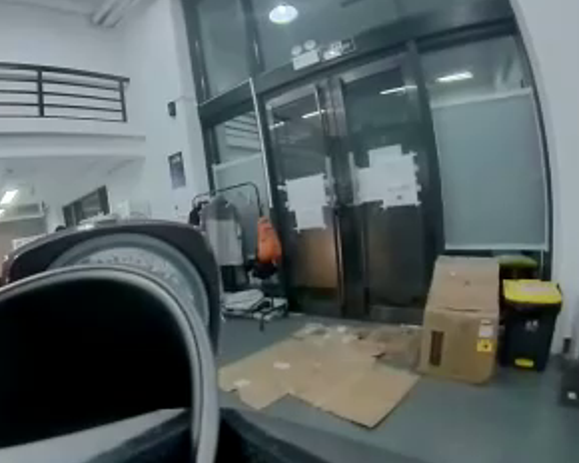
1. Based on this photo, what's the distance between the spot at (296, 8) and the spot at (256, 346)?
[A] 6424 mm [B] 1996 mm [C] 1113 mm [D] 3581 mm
D
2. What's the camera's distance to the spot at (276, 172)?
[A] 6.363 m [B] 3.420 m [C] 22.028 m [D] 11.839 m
B
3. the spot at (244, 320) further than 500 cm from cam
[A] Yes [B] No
B
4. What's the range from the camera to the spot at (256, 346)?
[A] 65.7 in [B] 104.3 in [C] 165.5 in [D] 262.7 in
B
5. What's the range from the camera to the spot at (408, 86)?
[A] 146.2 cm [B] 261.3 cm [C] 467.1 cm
B
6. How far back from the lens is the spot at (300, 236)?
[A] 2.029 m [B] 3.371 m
B
